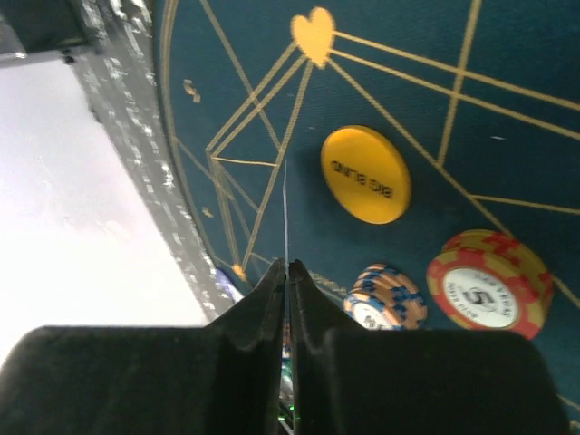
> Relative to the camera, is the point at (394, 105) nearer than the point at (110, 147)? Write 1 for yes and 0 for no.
1
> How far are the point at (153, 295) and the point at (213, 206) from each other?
50.7 cm.
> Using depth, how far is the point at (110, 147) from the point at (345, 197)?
61.3 cm.
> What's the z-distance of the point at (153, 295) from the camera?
77.2 cm.
